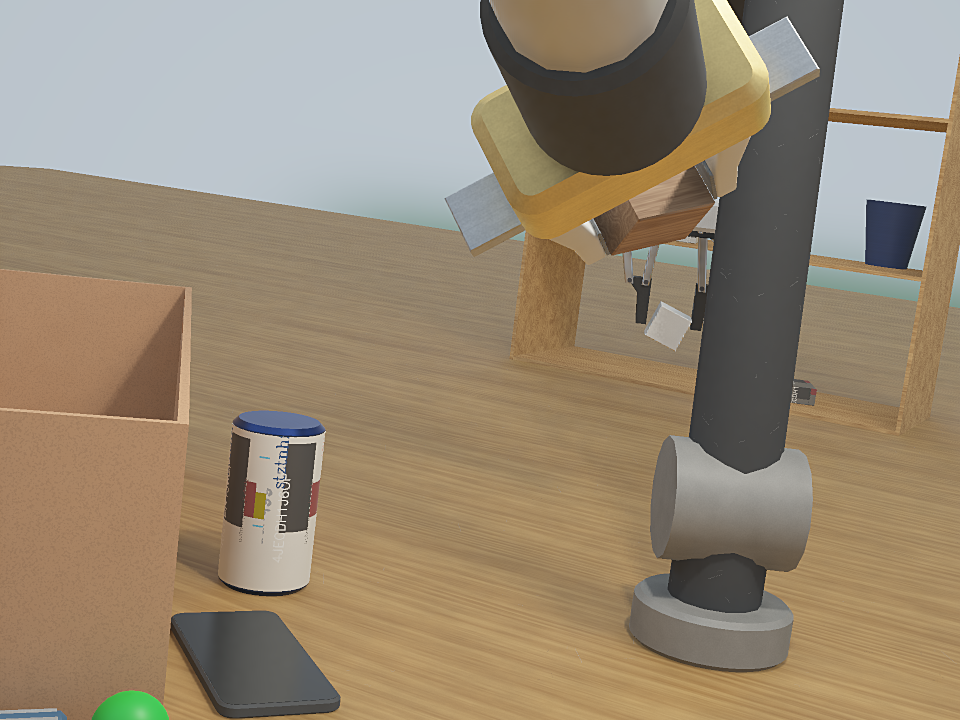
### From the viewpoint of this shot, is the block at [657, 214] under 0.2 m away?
No.

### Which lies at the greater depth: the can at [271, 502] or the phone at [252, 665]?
The can.

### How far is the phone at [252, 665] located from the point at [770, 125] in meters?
0.49 m.

